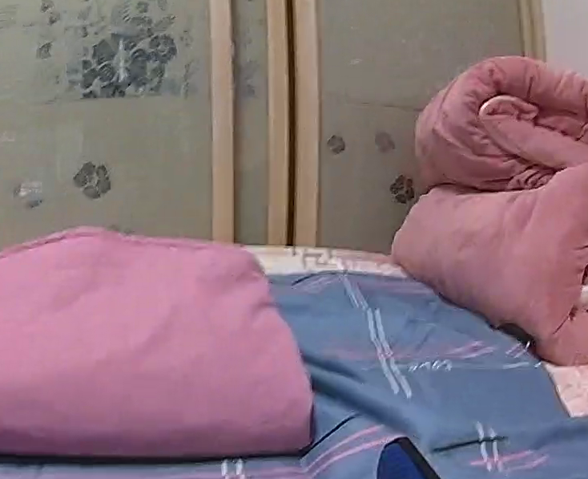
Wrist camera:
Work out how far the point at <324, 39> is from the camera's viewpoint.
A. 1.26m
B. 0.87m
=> A
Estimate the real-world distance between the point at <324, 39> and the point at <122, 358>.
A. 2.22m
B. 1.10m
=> B
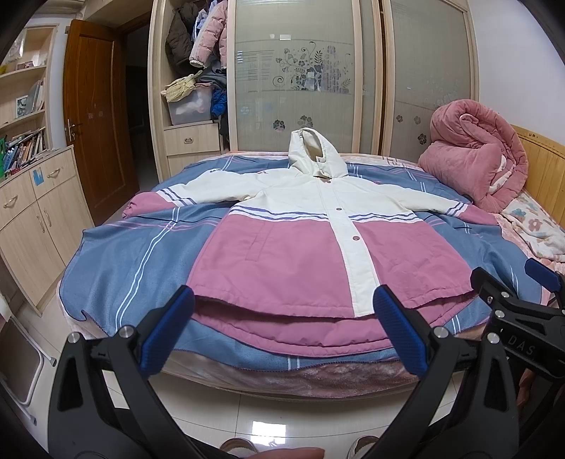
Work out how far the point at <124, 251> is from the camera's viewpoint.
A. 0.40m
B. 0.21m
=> A
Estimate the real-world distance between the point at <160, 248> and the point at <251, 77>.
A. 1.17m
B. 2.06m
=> A
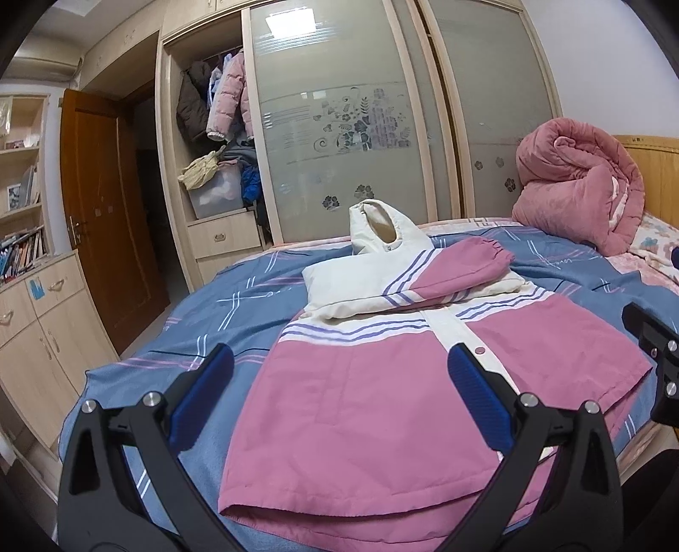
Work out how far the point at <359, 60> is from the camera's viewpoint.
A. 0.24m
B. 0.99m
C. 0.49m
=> B
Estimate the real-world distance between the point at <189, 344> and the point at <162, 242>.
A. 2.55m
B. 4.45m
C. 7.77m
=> A
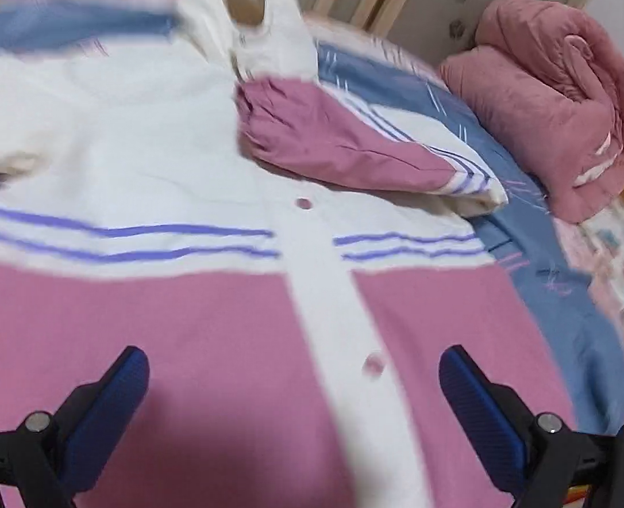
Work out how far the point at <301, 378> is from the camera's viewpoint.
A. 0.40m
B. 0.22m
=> B
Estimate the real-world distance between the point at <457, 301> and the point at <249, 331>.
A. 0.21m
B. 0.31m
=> A
